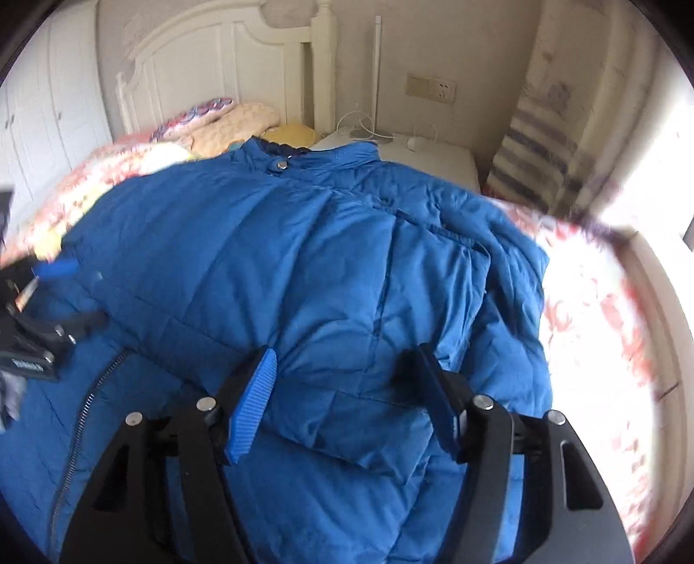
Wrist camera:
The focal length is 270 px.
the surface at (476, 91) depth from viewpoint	25 inches.
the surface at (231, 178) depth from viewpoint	7 inches.
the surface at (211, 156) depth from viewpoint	27 inches.
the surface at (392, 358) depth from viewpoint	5 inches.
